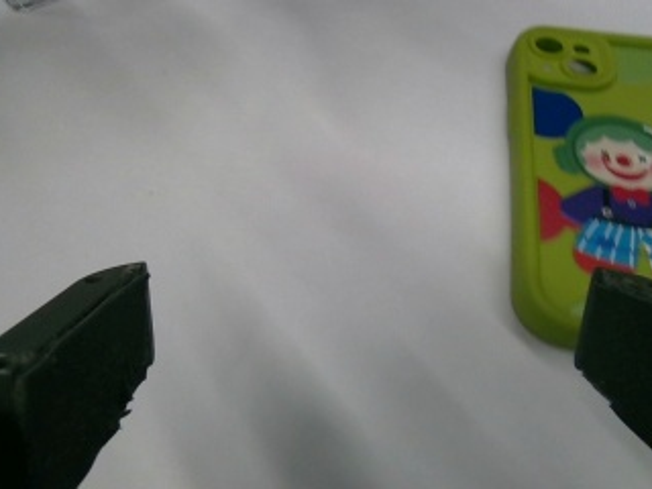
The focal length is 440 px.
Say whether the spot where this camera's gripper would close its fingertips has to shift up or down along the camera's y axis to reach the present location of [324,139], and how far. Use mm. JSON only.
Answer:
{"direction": "up", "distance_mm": 51}

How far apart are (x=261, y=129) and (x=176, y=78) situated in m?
0.058

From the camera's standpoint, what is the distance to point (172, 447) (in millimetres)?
125

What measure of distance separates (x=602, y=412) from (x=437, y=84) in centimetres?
14.6

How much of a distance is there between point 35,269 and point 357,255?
11.6 cm

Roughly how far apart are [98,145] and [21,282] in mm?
67

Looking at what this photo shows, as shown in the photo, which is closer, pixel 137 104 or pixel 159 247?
pixel 159 247

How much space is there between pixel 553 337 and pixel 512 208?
51 mm

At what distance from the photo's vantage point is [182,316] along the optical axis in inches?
5.76

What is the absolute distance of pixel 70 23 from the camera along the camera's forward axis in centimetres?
24.2

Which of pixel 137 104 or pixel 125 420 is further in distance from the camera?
pixel 137 104

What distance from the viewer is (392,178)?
17.4 cm

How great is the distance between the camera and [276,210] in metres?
0.168

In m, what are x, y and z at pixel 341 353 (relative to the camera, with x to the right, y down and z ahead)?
(0.005, 0.034, 0.138)

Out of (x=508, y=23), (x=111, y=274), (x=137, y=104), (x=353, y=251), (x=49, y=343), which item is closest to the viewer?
(x=49, y=343)

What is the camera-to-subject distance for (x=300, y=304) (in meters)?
0.147

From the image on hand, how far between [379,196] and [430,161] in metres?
0.027

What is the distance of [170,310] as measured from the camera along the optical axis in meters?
0.148

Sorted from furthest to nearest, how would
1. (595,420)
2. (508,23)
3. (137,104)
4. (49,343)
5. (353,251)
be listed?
(508,23) > (137,104) > (353,251) > (595,420) > (49,343)

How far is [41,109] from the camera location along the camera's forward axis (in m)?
0.205

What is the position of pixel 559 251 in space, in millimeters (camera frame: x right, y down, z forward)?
(75, 2, 143)

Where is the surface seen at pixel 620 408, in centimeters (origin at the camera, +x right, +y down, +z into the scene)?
(5.2, 2.9, 7.8)

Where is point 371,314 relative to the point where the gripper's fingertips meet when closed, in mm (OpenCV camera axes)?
(8, 16, 32)

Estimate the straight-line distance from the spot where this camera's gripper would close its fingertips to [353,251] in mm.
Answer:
45

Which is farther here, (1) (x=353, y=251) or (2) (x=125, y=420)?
(1) (x=353, y=251)

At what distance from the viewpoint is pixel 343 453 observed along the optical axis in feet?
0.404

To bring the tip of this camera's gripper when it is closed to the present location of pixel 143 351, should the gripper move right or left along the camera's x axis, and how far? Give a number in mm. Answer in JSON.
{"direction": "left", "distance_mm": 40}
